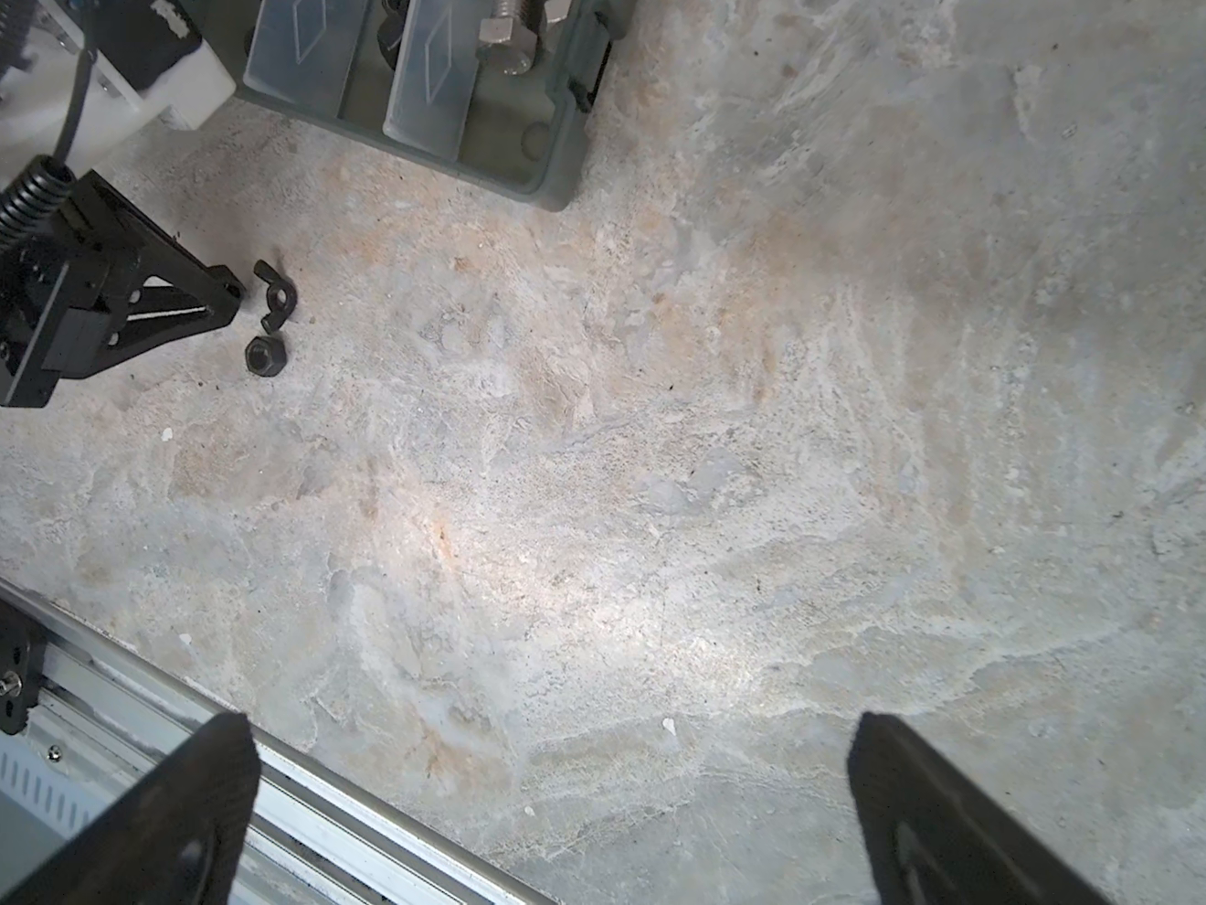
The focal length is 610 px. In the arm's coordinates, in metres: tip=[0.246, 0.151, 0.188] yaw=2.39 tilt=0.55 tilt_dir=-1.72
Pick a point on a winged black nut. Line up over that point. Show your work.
Winged black nut: at (276, 293)
Going straight down, the gripper lands at: (679, 515)
Gap right in the picture ~ -0.205 m
Gap up in the picture ~ 0.097 m
Picture right, in the arm's axes = (cos(yaw), sin(yaw)) = (cos(2.39), sin(2.39)) = (-0.731, 0.683)
Picture up, in the arm's axes = (-sin(yaw), cos(yaw)) = (-0.683, -0.731)
Move = gap right * picture right + gap up * picture up = -0.205 * (-0.731, 0.683) + 0.097 * (-0.683, -0.731) = (0.084, -0.211) m
New position = tip + move = (0.246, 0.151) + (0.084, -0.211) = (0.330, -0.060) m
Length of the move = sqrt(0.084**2 + (-0.211)**2) = 0.227 m
Lined up before the move (within 0.02 m)? 0.227 >= 0.02, so no
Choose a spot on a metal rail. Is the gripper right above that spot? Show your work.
Metal rail: at (309, 787)
Going straight down, the gripper lands at: (679, 515)
Gap right in the picture ~ -0.197 m
Gap up in the picture ~ -0.150 m
Picture right, in the arm's axes = (cos(yaw), sin(yaw)) = (cos(2.39), sin(2.39)) = (-0.731, 0.683)
Picture up, in the arm's axes = (-sin(yaw), cos(yaw)) = (-0.683, -0.731)
Move = gap right * picture right + gap up * picture up = -0.197 * (-0.731, 0.683) + (-0.150) * (-0.683, -0.731) = (0.246, -0.025) m
New position = tip + move = (0.246, 0.151) + (0.246, -0.025) = (0.492, 0.126) m
Length of the move = sqrt(0.246**2 + (-0.025)**2) = 0.247 m
Lined up (within 0.02 m)? 0.247 >= 0.02, so no
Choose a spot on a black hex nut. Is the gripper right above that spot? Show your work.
Black hex nut: at (264, 357)
Going straight down, the gripper lands at: (679, 515)
Gap right in the picture ~ -0.213 m
Gap up in the picture ~ 0.067 m
Picture right, in the arm's axes = (cos(yaw), sin(yaw)) = (cos(2.39), sin(2.39)) = (-0.731, 0.683)
Picture up, in the arm's axes = (-sin(yaw), cos(yaw)) = (-0.683, -0.731)
Move = gap right * picture right + gap up * picture up = -0.213 * (-0.731, 0.683) + 0.067 * (-0.683, -0.731) = (0.110, -0.194) m
New position = tip + move = (0.246, 0.151) + (0.110, -0.194) = (0.356, -0.043) m
Length of the move = sqrt(0.110**2 + (-0.194)**2) = 0.223 m
Lined up (within 0.02 m)? 0.223 >= 0.02, so no
